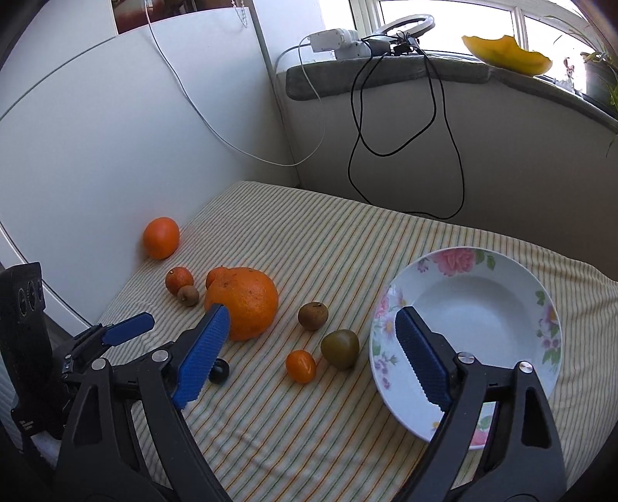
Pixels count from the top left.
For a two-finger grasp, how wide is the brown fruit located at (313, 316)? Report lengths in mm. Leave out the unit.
28
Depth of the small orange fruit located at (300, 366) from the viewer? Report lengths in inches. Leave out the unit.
6.6
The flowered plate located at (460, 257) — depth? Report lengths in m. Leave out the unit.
0.192
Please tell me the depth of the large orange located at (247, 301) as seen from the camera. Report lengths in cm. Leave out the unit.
19.1
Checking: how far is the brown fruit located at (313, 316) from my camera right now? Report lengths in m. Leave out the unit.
0.199
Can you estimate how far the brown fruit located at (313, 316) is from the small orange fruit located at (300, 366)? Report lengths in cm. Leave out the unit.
4.6
